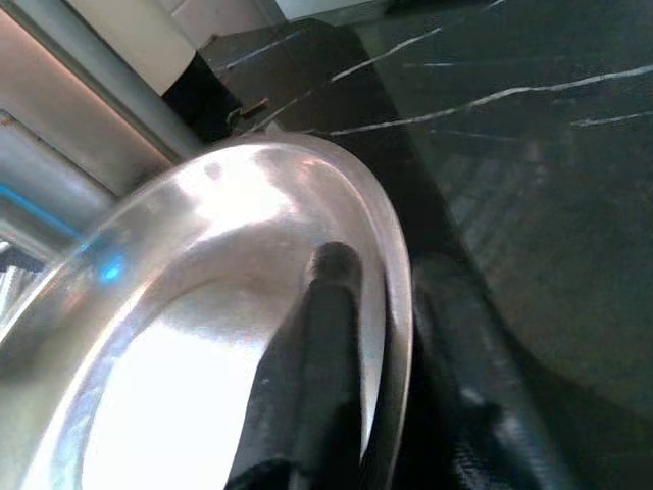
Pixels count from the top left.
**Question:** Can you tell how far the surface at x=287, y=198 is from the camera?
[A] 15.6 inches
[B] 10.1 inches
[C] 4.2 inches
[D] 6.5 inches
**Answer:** D

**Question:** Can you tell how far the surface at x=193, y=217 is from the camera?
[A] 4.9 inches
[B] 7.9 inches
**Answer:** B

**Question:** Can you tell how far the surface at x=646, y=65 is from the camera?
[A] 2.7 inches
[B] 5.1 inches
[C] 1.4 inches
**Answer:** B

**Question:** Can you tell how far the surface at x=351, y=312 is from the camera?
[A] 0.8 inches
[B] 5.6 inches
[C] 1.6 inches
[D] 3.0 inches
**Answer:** D

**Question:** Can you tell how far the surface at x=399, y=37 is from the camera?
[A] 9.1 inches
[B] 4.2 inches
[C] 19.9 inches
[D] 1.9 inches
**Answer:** A

